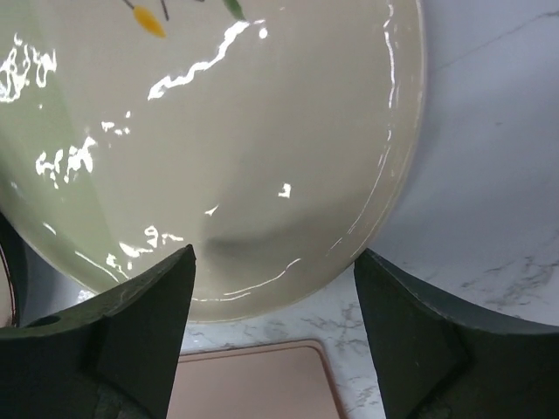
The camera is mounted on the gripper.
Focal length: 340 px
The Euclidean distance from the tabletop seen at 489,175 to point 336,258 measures 7cm.
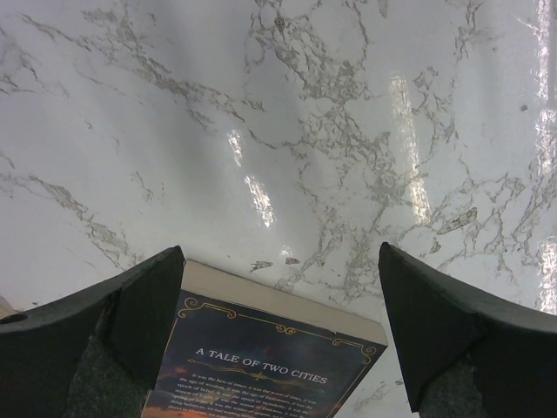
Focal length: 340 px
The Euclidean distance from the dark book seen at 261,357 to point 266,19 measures 20cm.
